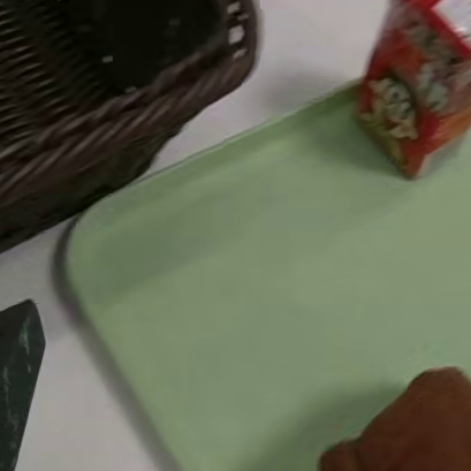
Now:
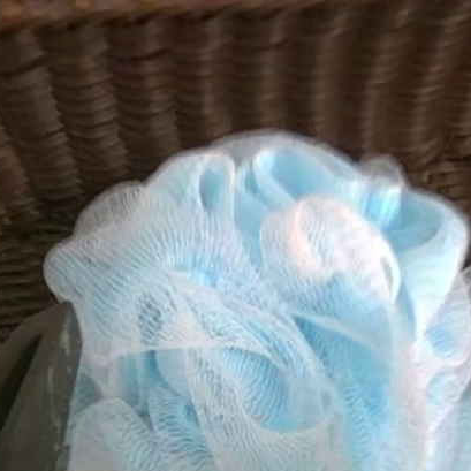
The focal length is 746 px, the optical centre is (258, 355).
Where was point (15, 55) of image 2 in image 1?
out of view
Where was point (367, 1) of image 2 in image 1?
out of view
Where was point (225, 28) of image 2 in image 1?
out of view
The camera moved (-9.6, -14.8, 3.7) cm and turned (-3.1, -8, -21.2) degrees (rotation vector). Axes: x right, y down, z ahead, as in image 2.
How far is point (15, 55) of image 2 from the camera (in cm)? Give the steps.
Match in image 1: out of view, so can't triangulate
Depth ≈ 23.1 cm
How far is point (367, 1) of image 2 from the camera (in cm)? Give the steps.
Match in image 1: out of view, so can't triangulate
Depth ≈ 23.7 cm
